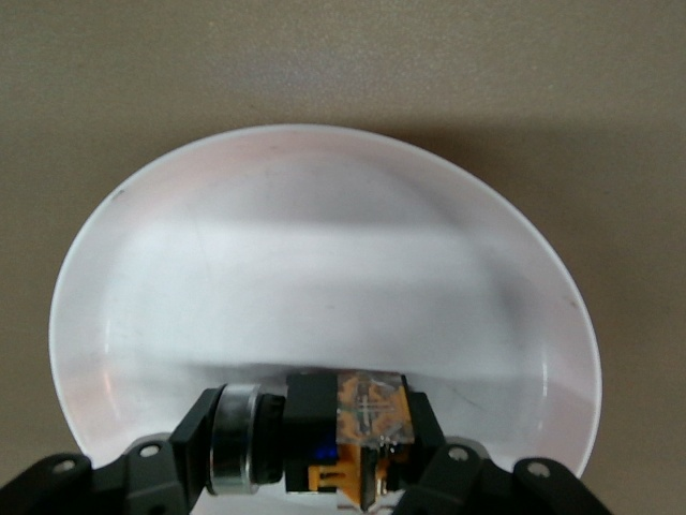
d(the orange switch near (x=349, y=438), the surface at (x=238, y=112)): 4 inches
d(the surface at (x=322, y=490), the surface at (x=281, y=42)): 5 inches
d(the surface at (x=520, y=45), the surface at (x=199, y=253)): 5 inches
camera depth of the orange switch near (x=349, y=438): 5 inches
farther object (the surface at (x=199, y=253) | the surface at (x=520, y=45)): the surface at (x=199, y=253)
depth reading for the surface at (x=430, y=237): 5 inches
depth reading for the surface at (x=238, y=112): 5 inches
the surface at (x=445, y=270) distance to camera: 5 inches
